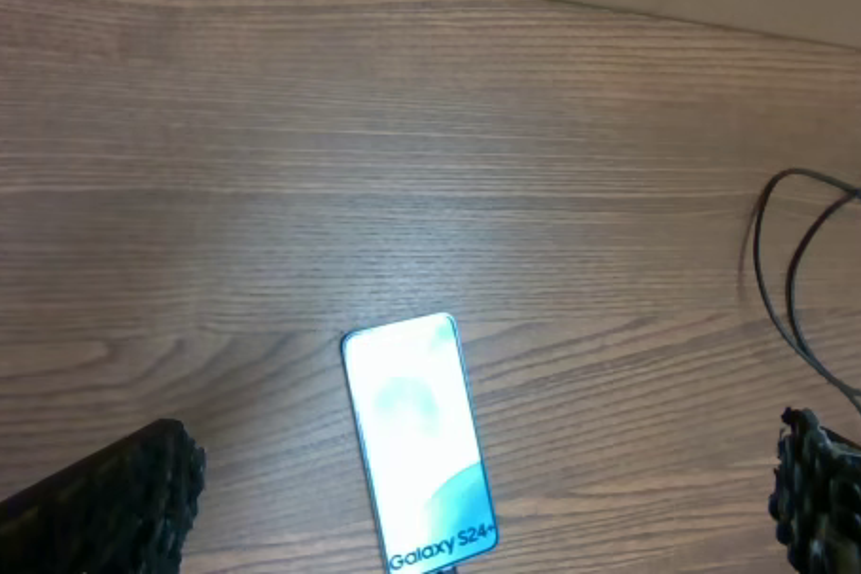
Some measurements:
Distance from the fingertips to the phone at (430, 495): 33 centimetres.
